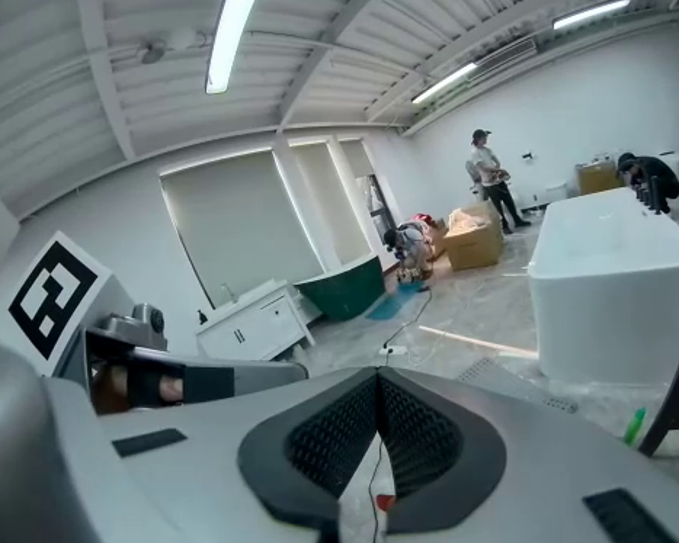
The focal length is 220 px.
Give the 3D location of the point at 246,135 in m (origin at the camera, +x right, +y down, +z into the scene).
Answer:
(-1.316, -1.804, 2.650)

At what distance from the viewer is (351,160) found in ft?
12.261

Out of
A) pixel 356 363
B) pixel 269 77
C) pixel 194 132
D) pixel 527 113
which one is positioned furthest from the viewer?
pixel 527 113

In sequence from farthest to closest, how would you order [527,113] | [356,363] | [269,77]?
[527,113] → [269,77] → [356,363]

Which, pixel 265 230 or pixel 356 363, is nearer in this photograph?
pixel 356 363

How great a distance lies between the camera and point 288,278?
299.1cm

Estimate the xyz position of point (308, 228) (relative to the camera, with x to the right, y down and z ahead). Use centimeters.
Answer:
(-44.8, -61.5, 317.1)

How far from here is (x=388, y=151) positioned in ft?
13.400

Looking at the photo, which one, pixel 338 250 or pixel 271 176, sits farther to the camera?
pixel 338 250

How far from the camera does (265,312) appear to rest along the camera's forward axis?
7.097 ft

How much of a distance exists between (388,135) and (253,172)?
2992 millimetres

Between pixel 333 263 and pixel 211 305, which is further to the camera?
pixel 333 263

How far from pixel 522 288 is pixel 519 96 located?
364.4 cm

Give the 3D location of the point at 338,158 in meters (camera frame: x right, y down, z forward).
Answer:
(-0.068, -1.897, 3.480)

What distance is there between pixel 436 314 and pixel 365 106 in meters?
3.636

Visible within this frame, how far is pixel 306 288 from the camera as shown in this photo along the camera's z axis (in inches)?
96.58

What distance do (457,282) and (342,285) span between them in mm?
1272

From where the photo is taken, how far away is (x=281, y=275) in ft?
9.644

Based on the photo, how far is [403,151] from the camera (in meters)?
4.296

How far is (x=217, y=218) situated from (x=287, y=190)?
1.026 metres

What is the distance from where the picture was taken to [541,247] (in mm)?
808

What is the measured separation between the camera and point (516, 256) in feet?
6.415

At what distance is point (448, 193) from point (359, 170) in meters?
2.020
